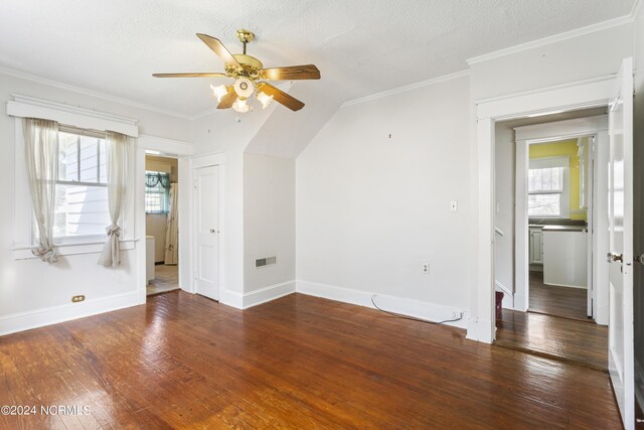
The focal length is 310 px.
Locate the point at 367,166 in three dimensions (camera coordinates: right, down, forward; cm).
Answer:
(59, -62, 397)

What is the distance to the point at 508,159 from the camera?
386cm

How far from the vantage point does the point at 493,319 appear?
290cm

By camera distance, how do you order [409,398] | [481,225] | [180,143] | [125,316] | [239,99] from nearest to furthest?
1. [409,398]
2. [239,99]
3. [481,225]
4. [125,316]
5. [180,143]

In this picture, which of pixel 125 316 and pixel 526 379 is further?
pixel 125 316

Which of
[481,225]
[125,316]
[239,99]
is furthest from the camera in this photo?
[125,316]

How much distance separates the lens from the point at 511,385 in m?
2.19

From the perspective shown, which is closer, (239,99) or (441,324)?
(239,99)

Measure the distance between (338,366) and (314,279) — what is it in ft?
6.86

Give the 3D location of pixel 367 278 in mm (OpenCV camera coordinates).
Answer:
(597, 826, 4016)

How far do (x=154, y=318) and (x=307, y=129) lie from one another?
3051 millimetres

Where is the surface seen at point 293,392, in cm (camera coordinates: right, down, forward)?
(-20, 123, 214)

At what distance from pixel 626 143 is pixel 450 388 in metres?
1.86

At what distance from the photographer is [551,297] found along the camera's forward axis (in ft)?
13.9

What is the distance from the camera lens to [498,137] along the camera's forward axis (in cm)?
393

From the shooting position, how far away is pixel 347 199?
13.7ft

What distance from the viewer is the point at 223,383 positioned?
2256 mm

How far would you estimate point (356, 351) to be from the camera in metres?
2.74

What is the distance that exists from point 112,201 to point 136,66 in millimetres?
1739

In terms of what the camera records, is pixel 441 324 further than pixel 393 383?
Yes

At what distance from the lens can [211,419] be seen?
1.86 metres

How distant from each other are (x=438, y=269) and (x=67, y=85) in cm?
468

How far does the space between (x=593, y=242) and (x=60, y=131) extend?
616 cm
